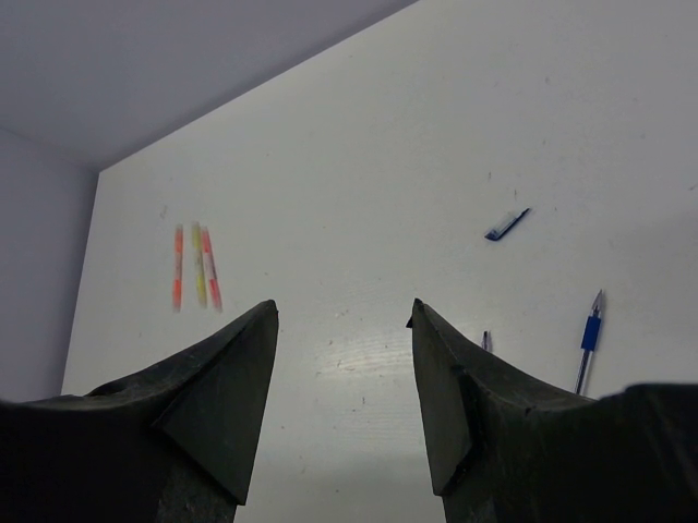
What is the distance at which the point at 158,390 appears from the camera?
7.3cm

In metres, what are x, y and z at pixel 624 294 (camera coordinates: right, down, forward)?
(0.230, 0.031, 0.367)

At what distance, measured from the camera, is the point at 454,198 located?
0.475 metres

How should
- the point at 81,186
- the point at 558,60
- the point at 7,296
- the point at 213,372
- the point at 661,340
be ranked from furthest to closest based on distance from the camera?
the point at 81,186, the point at 7,296, the point at 558,60, the point at 661,340, the point at 213,372

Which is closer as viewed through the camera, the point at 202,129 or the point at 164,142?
the point at 202,129

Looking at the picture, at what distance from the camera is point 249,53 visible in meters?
0.676

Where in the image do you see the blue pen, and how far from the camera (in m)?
(589, 332), 0.367 m

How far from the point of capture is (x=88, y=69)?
0.689 m

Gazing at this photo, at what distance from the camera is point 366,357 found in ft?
1.568

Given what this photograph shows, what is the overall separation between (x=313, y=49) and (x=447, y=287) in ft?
1.488

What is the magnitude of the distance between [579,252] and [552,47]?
23.5 centimetres

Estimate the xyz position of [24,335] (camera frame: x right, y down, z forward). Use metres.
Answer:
(-0.608, 0.138, 0.773)

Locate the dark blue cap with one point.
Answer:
(507,224)

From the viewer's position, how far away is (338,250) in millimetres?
539

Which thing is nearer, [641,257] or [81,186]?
[641,257]

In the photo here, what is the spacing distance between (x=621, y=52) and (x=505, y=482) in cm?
49.6

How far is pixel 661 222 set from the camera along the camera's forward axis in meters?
0.367

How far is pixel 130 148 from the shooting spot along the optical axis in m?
0.890

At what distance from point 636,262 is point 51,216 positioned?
995mm
